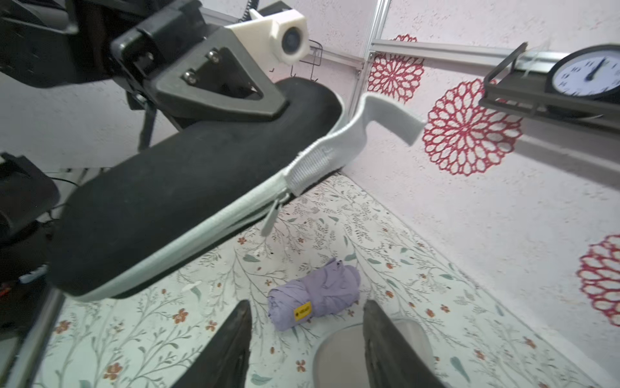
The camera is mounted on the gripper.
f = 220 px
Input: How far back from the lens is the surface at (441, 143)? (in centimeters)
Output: 57.6 centimeters
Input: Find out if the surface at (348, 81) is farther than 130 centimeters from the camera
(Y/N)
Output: N
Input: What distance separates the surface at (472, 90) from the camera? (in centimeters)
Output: 50.9 centimeters
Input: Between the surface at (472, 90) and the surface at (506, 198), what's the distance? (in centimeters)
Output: 24.3 centimeters
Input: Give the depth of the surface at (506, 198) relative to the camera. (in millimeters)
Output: 470 millimeters
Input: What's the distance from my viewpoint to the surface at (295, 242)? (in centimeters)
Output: 48.3 centimeters
